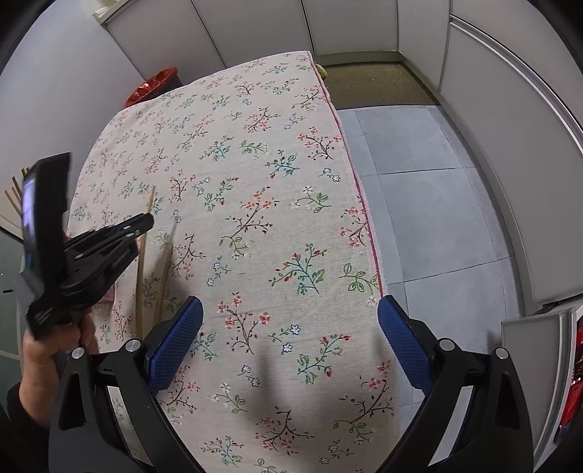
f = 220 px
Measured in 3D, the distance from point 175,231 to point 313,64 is 386 millimetres.
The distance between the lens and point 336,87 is 741 millimetres.
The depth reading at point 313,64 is 337 millimetres.
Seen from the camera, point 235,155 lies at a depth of 274 millimetres.
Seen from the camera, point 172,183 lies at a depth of 289 millimetres.
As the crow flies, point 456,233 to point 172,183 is 616 millimetres.
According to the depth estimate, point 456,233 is 455 millimetres from the camera.
